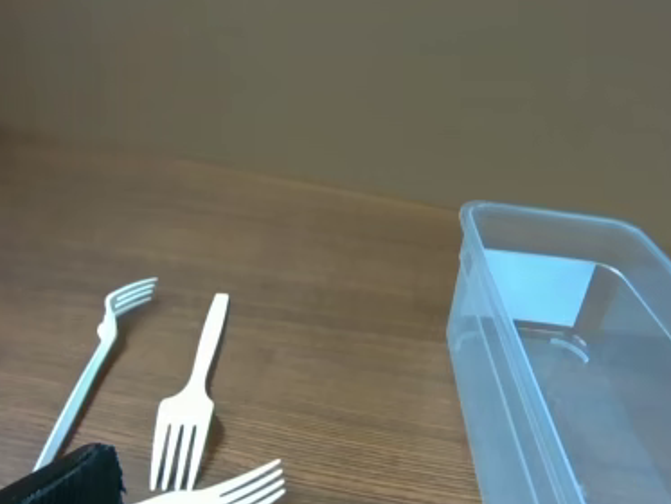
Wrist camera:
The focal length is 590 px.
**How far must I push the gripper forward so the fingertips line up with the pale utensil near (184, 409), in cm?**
18.1 cm

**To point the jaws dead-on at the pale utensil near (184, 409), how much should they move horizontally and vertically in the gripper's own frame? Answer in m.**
0.120 m to the left, 0.139 m down

